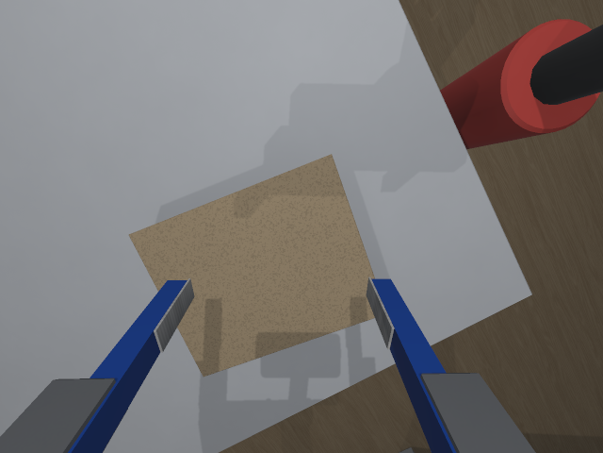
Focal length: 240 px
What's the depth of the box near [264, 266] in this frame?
It's about 217mm away.

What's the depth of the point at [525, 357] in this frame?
It's about 1122mm away.

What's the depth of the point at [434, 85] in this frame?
It's about 225mm away.

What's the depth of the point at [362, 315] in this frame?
It's about 226mm away.

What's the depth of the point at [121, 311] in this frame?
It's about 267mm away.

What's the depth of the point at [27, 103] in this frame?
It's about 228mm away.

